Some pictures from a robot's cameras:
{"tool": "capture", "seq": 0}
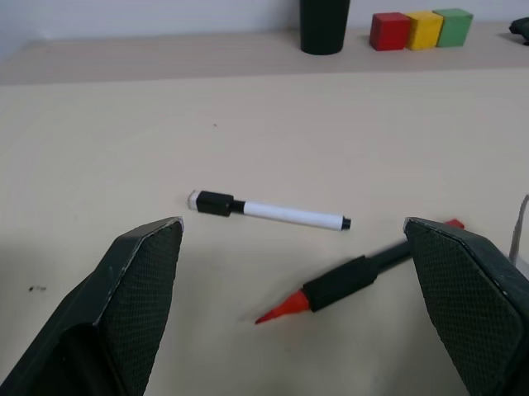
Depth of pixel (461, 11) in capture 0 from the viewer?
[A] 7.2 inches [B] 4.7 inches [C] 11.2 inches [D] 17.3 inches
[D]
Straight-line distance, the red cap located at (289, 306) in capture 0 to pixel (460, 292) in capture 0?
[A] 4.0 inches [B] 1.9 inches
[A]
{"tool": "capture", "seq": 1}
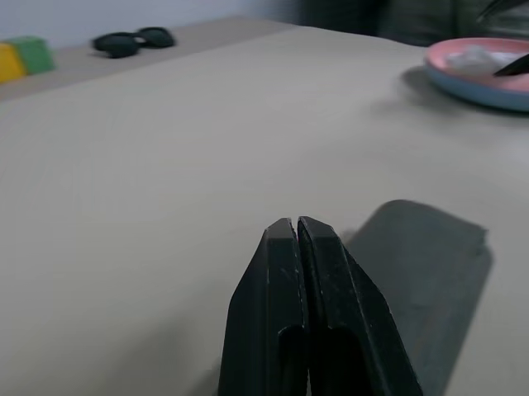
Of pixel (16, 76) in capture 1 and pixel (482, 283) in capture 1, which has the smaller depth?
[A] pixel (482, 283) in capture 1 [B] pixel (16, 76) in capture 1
[A]
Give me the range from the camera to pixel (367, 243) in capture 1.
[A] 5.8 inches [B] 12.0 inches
[A]
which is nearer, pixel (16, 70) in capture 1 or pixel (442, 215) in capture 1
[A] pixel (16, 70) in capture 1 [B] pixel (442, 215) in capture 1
[B]
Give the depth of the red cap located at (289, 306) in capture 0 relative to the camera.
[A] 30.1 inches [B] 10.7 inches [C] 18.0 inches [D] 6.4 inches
[D]
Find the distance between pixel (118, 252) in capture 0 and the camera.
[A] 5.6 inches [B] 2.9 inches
[B]
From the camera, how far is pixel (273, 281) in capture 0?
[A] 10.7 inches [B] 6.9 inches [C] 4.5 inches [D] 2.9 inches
[B]
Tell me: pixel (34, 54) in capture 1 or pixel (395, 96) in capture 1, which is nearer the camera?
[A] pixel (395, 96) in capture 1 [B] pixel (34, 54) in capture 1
[A]
